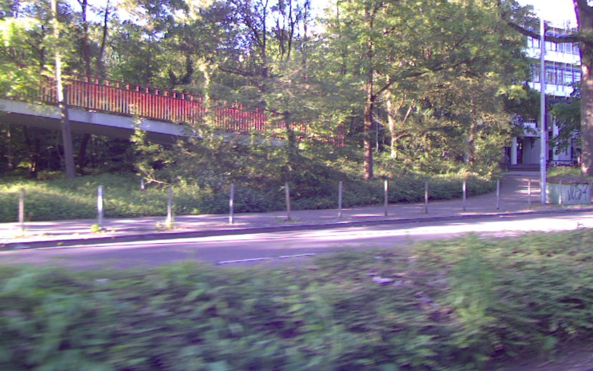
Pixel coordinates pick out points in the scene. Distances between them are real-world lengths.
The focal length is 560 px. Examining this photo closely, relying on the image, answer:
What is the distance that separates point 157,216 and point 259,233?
3326 millimetres

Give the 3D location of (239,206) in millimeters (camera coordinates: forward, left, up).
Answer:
(15857, 1629, -578)

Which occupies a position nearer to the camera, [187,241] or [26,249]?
[26,249]

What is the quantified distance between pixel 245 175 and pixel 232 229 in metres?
4.73

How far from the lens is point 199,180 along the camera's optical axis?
15.7m

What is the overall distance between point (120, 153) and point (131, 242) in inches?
807

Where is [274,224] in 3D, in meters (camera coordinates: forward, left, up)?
(13.05, 0.53, -0.86)

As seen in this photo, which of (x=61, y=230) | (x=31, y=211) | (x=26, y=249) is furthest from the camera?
(x=31, y=211)

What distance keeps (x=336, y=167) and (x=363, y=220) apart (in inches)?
285

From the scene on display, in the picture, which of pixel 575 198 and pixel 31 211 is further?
pixel 575 198

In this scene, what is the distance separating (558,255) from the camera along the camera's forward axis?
16.3 feet

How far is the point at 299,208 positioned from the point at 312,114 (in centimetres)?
333

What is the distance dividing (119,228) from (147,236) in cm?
90

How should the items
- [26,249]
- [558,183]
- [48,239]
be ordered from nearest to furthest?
[26,249] → [48,239] → [558,183]

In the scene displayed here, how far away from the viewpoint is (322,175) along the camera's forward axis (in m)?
21.3

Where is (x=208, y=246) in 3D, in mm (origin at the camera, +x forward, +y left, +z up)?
(9708, 1554, -1018)

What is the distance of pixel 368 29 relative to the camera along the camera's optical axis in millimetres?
17902

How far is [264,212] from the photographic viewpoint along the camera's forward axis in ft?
48.8

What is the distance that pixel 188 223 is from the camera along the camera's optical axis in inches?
491

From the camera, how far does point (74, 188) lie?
669 inches

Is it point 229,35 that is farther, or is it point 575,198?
point 229,35

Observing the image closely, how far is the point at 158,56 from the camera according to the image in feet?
104

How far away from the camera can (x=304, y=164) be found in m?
18.3
